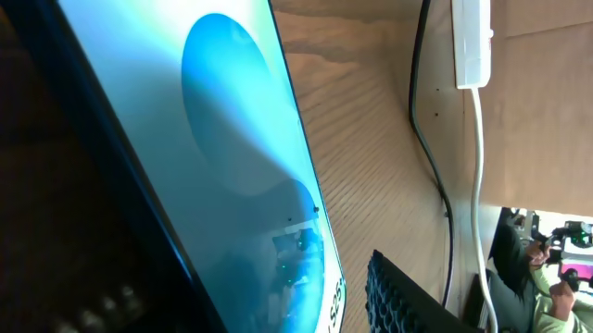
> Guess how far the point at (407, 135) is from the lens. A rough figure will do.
22 cm
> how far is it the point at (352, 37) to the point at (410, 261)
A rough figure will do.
18 cm
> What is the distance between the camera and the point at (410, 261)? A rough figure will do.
24 cm
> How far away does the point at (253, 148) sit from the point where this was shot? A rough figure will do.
9 cm
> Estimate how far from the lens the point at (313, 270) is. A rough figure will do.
11 cm
